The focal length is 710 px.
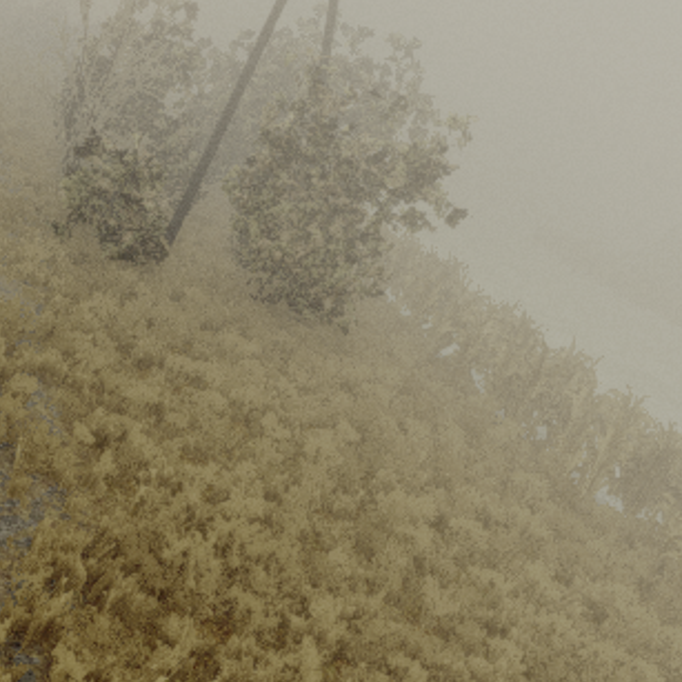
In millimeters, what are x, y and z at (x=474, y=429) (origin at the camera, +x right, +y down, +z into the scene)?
(2501, 1575, 14974)

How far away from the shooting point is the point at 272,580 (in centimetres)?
817

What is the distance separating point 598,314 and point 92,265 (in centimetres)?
3351

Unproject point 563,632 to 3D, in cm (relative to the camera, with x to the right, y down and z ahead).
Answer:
(263, 343, 1006)

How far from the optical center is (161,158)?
765 inches

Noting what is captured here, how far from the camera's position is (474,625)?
9002 millimetres

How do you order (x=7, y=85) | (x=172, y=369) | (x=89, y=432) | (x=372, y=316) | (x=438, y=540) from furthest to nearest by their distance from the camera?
(x=7, y=85)
(x=372, y=316)
(x=172, y=369)
(x=438, y=540)
(x=89, y=432)

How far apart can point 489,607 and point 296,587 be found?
9.78ft

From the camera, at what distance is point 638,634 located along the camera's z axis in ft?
34.6

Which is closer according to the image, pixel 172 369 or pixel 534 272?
pixel 172 369

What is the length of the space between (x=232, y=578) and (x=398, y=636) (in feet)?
6.80

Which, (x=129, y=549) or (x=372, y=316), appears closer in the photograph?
(x=129, y=549)

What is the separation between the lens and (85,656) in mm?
6334

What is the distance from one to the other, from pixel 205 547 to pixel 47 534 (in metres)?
1.81

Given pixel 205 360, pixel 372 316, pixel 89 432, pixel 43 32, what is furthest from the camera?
pixel 43 32

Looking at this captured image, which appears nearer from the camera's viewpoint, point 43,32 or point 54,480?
point 54,480

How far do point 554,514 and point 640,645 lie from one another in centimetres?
234

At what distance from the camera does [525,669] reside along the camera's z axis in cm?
919

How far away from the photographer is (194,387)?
1221 cm

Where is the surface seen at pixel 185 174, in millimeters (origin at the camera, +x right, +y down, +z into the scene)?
(-4594, -4912, 19978)

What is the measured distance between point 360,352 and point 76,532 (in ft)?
29.7

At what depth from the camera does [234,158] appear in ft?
77.3
